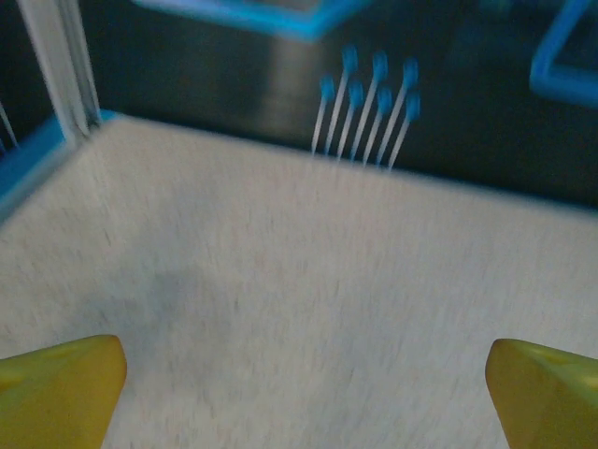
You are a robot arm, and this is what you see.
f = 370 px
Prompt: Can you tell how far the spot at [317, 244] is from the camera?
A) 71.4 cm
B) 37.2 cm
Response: B

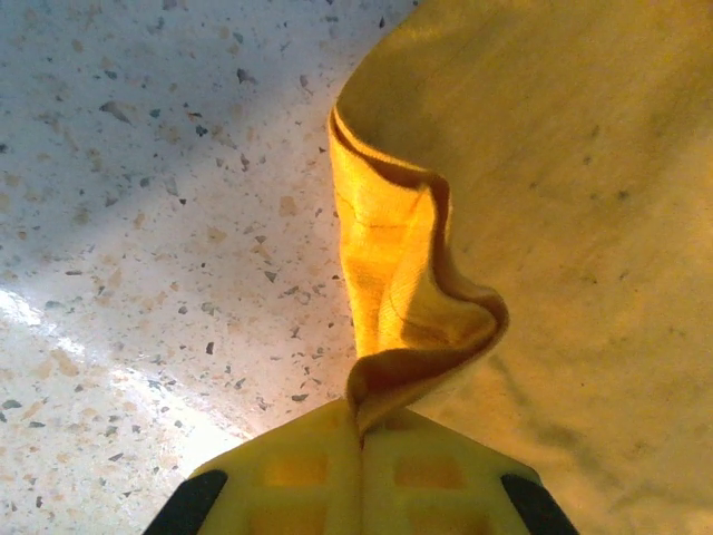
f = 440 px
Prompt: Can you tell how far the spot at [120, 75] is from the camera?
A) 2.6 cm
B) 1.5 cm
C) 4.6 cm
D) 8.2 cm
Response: D

